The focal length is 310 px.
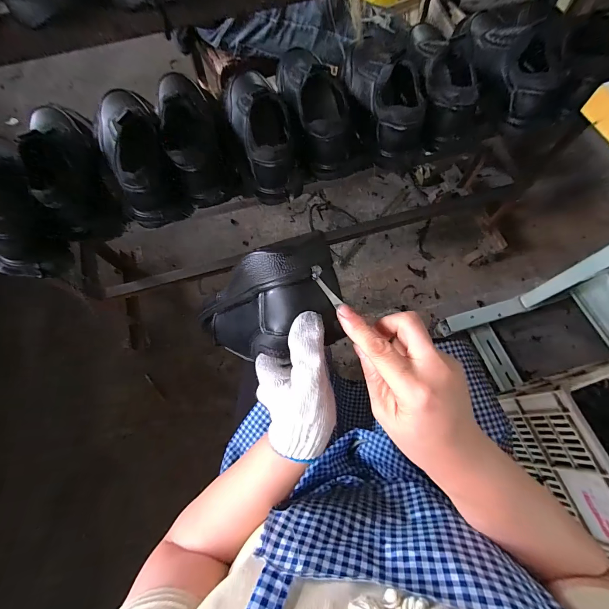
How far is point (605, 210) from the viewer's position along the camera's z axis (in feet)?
3.707

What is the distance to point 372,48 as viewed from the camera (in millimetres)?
594

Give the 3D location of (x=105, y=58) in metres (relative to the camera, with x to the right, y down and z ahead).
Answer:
(-0.968, -1.196, 1.505)

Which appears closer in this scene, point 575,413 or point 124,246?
point 575,413

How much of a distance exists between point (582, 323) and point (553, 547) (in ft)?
3.345

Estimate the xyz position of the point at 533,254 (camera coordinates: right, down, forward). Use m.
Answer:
(0.976, -0.215, 1.322)

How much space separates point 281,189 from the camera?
1.571 feet

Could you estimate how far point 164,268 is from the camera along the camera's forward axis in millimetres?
1179

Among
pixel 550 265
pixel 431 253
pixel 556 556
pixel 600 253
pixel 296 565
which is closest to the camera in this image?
pixel 296 565

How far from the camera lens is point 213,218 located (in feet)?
3.972

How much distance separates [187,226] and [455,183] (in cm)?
100.8

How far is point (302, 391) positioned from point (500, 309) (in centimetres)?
100.4

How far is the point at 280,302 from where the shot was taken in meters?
0.241

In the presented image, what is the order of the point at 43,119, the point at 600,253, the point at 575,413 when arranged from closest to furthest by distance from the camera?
the point at 43,119 < the point at 575,413 < the point at 600,253

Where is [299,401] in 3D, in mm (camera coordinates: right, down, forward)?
(-4, 75, 237)

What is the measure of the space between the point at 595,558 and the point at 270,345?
0.342 metres

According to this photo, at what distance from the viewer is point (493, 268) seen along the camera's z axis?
108.3 cm

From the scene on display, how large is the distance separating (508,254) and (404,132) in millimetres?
808

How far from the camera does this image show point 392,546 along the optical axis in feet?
0.837

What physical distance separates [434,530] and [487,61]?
744 millimetres

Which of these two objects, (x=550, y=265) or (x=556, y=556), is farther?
(x=550, y=265)

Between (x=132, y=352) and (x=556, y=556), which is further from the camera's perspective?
(x=132, y=352)

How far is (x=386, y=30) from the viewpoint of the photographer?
731mm
